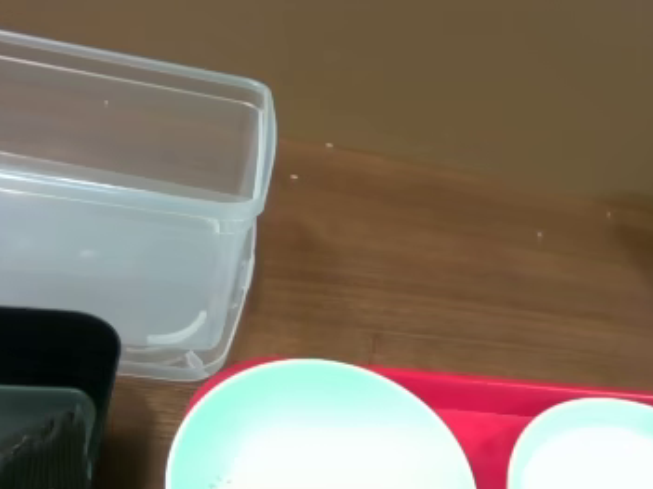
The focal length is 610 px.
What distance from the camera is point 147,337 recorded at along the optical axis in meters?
0.329

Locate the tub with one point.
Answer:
[32,171]

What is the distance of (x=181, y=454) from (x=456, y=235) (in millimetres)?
338

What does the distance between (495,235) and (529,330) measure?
0.130 meters

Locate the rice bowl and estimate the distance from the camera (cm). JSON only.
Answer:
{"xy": [319, 452], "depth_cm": 28.9}

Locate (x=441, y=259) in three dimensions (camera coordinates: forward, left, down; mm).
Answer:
(479, -93, 12)

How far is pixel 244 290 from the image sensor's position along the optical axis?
391 millimetres

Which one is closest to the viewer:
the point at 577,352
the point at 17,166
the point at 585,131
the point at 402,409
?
the point at 402,409

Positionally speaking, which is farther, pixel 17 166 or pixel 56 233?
pixel 17 166

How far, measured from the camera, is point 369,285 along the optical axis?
0.430 m

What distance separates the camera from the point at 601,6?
21.47 inches

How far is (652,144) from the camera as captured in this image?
619 millimetres

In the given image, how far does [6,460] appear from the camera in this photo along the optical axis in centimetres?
8.0

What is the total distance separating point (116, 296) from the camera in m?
0.309

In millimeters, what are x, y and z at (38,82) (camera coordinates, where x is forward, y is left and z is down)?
(417, 190, -108)

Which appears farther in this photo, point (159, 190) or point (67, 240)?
point (159, 190)

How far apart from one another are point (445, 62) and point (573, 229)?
0.207 m

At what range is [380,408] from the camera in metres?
0.281

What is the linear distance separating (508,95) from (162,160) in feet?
1.137
